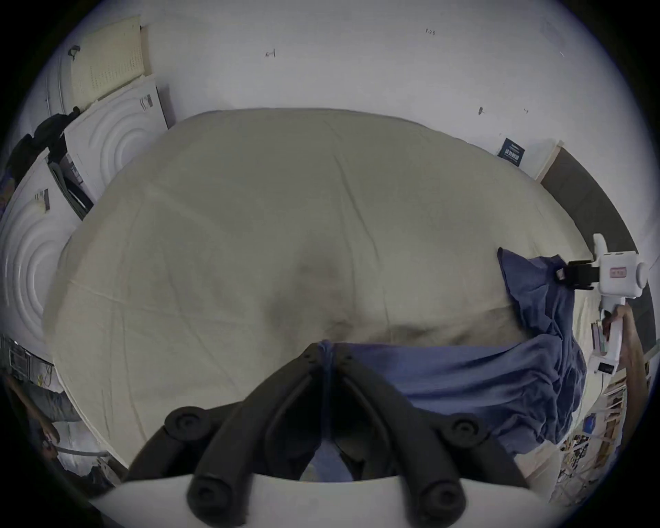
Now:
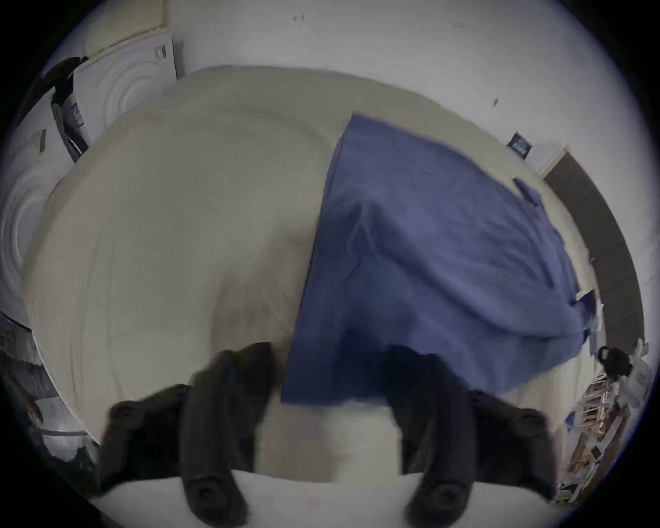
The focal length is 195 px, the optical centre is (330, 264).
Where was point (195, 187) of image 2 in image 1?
[174, 289]
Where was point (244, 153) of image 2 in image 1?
[207, 252]
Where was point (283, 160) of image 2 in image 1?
[237, 260]
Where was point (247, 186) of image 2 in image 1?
[209, 291]
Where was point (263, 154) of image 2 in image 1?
[221, 254]
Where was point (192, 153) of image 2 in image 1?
[170, 249]
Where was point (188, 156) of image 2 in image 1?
[168, 252]
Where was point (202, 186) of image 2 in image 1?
[179, 289]
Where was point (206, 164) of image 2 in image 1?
[180, 265]
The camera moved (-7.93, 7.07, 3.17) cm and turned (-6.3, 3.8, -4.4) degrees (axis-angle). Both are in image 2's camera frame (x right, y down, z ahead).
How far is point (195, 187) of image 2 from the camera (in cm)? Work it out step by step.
Same point in image 1: (174, 289)
Lens distortion: too large to triangulate
Depth ≈ 15.0 cm
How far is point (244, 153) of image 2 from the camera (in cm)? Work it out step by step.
Same point in image 1: (207, 252)
Lens distortion: too large to triangulate
Depth ≈ 18.0 cm
